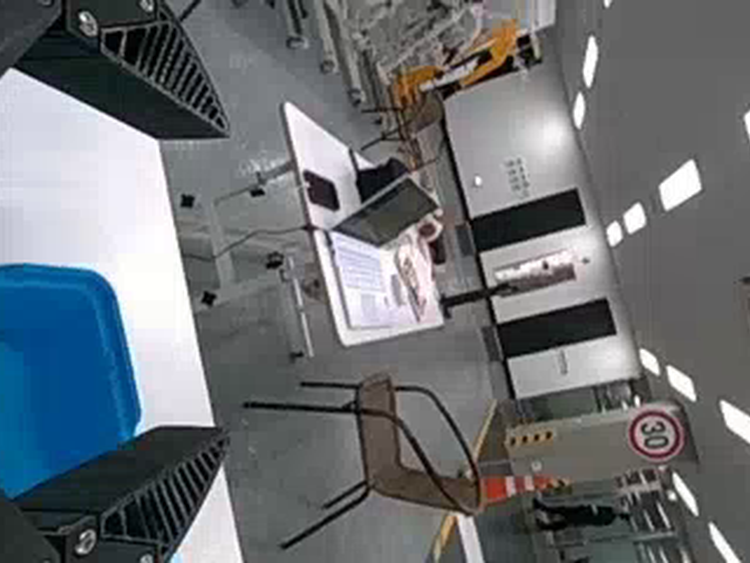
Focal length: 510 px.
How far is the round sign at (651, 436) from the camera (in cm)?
424.1
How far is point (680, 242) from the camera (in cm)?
541.6
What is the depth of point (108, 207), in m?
0.510
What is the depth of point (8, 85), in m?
0.435
